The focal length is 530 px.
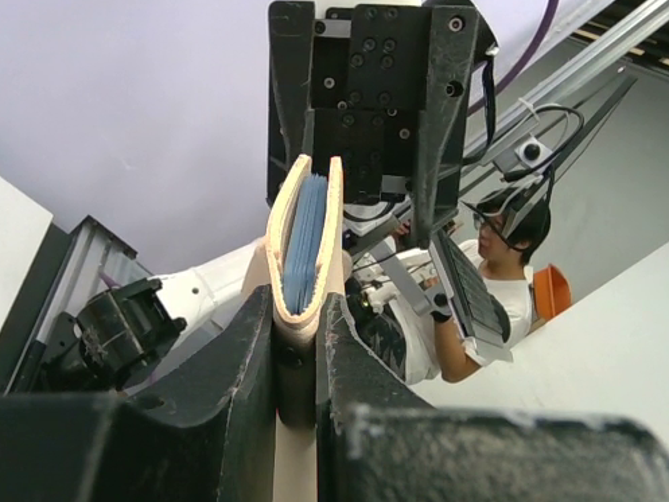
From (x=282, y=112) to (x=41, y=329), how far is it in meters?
0.467

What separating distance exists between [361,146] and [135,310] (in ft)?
0.991

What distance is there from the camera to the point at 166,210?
0.791 metres

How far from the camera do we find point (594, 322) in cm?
259.0

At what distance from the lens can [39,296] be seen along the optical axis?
598 millimetres

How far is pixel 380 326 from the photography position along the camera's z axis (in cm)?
175.4

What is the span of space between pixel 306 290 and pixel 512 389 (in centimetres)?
265.8

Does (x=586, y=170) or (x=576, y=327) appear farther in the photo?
(x=586, y=170)

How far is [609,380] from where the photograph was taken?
2367mm

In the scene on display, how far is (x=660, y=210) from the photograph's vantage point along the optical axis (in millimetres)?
2914

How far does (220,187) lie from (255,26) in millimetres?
237

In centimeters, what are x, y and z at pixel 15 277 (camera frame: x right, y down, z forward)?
(-35.8, 3.0, 57.8)

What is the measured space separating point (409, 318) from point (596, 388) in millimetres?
1101

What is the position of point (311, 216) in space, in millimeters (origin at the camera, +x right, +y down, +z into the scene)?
(-6, -9, 143)

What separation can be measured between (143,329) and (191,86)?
14.69 inches

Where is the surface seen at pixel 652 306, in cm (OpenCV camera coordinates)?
(148.0, 25.7, 250.2)

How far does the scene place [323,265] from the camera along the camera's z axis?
0.124m

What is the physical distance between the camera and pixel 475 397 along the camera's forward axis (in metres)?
2.613

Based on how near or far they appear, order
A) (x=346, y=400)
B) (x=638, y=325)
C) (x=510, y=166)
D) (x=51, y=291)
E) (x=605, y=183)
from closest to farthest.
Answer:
(x=346, y=400)
(x=51, y=291)
(x=510, y=166)
(x=638, y=325)
(x=605, y=183)

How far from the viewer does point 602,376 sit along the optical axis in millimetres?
2393

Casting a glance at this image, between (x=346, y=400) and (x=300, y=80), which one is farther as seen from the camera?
(x=300, y=80)

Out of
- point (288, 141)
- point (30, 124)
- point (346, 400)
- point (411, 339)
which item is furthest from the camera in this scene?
point (411, 339)

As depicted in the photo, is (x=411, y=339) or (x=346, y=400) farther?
(x=411, y=339)
